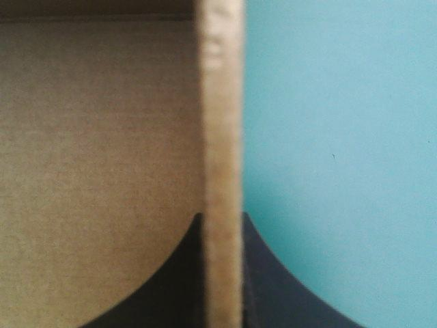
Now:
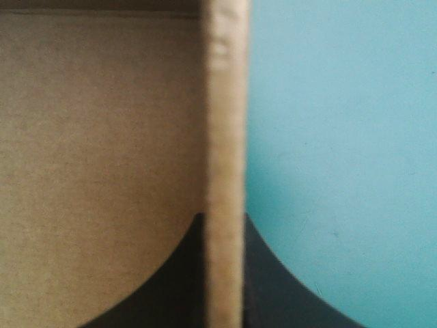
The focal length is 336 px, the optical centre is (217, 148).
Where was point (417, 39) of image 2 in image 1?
[324, 138]
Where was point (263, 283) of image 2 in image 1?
on the gripper
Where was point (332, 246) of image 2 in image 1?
hidden
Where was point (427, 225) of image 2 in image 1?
[325, 251]
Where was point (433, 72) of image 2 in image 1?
[333, 157]
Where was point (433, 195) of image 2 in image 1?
[330, 232]
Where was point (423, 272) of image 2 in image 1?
[321, 283]
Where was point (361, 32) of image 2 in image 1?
[292, 131]
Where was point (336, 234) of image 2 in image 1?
hidden
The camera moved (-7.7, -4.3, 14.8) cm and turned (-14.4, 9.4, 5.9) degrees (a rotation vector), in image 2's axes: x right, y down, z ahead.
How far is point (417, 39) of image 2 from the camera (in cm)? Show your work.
In image 1: (324, 138)
Lens distortion: small
With the camera's turn undone = (324, 138) rotated by (14.4, -9.4, -5.9) degrees = (263, 45)
Disparity in x = 263 − 417 = -154 px
Pixels from centre = 263 − 217 = 46 px
Depth = (focal length × move right − pixels from centre × move ahead) / disparity = (336 × (-7.7) − 46 × 14.8) / (-154) = (-2587.2 − 680.8) / (-154) = -3268 / (-154) = 21.2 cm
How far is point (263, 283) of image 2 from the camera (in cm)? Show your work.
In image 1: it moves with the camera, so can't triangulate
Estimated depth ≈ 7.6 cm
